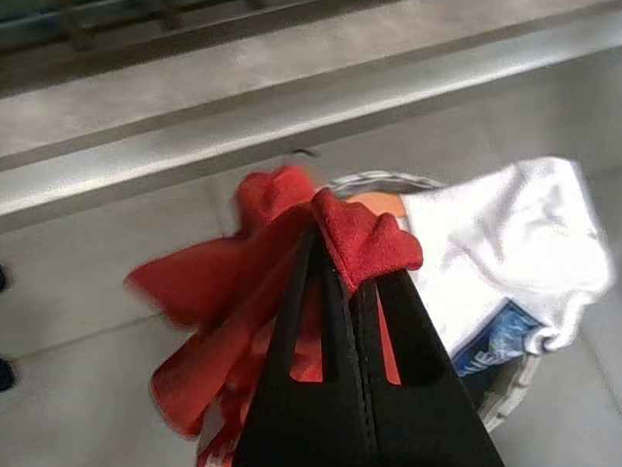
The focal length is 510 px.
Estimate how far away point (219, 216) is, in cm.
97.8
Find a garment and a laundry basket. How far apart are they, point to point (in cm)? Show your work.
Garment: at (516, 271), depth ≈ 60.1 cm
Laundry basket: at (499, 397), depth ≈ 62.8 cm
Gap in the image plane ≈ 15.8 cm
Depth gap = 62.8 − 60.1 = 2.7 cm
Distance = √(gap in the image plane² + depth gap²) = √(15.8² + 2.7²) = 16.0 cm
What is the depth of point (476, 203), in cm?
64.0
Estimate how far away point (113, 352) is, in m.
0.900
